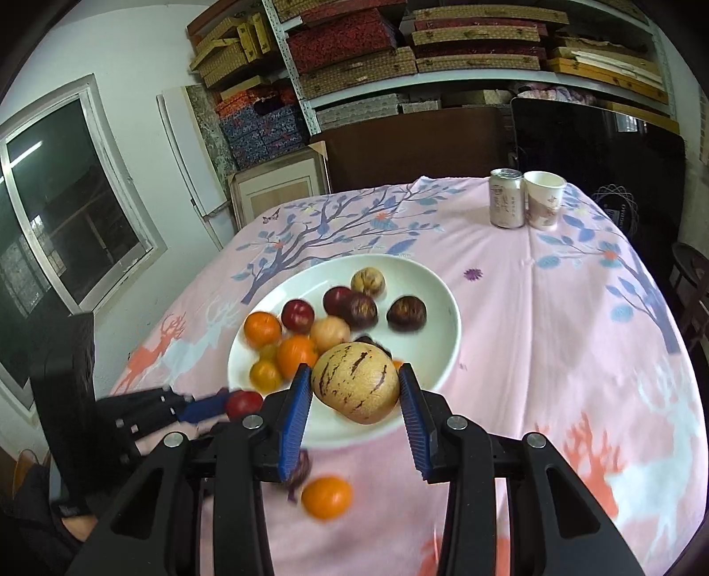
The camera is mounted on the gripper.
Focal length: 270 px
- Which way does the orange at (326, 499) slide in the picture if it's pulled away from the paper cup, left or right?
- Left
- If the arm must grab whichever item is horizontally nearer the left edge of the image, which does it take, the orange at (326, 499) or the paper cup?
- The orange
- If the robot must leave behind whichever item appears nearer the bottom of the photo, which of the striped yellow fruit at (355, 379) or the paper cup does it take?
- The paper cup
